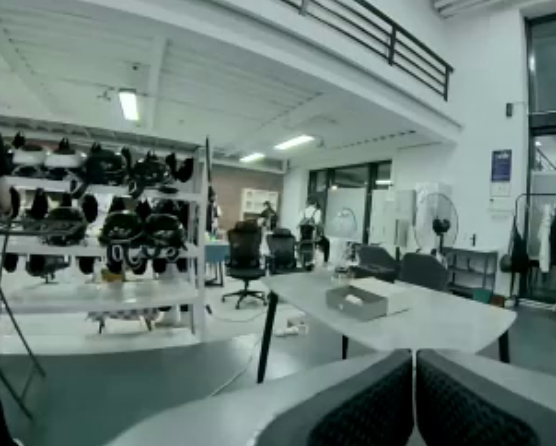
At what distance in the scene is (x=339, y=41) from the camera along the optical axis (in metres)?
2.349

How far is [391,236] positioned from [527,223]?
2.056 metres

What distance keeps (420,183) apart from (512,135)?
4.981 ft

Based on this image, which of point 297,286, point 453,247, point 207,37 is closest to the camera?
point 297,286

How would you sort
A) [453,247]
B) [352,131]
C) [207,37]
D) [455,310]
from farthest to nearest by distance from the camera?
1. [352,131]
2. [453,247]
3. [207,37]
4. [455,310]

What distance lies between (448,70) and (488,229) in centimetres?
262.8

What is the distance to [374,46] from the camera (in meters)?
2.905

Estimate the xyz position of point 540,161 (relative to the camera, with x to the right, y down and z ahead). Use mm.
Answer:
(3285, -847, 2449)

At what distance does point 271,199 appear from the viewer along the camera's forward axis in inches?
262.75

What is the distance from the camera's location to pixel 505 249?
2.657 m

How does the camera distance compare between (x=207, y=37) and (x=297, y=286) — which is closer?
(x=297, y=286)

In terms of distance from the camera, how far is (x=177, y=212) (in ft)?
9.115

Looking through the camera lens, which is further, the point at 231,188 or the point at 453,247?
the point at 231,188

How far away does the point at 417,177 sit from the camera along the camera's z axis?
4055 millimetres

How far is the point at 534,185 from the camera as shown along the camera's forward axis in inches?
98.73

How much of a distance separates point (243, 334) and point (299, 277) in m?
1.799

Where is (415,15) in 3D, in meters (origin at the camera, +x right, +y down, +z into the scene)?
(1.720, -3.139, 3.200)

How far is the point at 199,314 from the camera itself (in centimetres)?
234.1

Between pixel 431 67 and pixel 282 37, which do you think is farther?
pixel 431 67

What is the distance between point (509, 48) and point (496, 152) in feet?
5.321

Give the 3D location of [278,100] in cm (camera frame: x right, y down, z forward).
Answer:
(-6.7, -165.1, 377.8)

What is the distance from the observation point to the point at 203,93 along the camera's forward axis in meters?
3.798

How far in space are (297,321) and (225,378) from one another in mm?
1149
